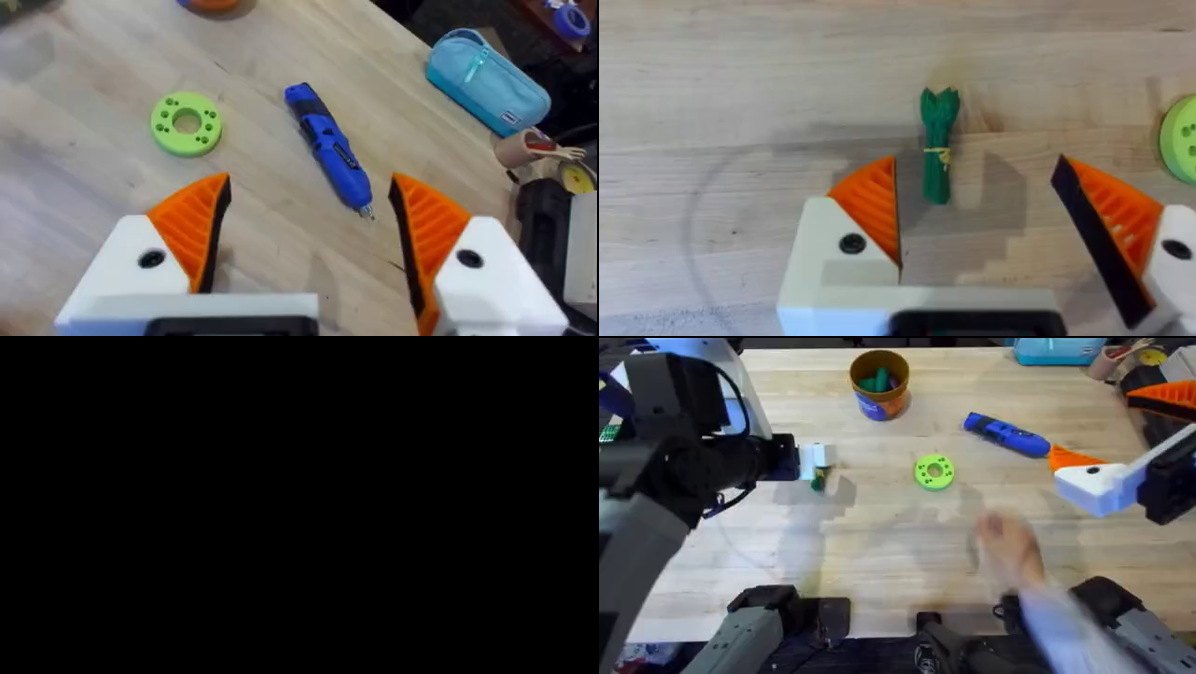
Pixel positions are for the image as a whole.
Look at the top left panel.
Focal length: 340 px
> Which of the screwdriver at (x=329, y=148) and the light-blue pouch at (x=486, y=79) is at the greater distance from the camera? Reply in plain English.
When the screwdriver at (x=329, y=148) and the light-blue pouch at (x=486, y=79) are compared by camera distance, the farther is the light-blue pouch.
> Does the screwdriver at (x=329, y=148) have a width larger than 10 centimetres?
nope
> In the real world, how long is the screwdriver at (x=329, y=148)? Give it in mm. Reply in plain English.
From one end to the other, the screwdriver at (x=329, y=148) is roughly 230 millimetres.
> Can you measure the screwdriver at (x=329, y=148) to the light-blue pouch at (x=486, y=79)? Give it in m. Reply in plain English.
In the real scene, the screwdriver at (x=329, y=148) and the light-blue pouch at (x=486, y=79) are separated by 0.341 metres, point to point.
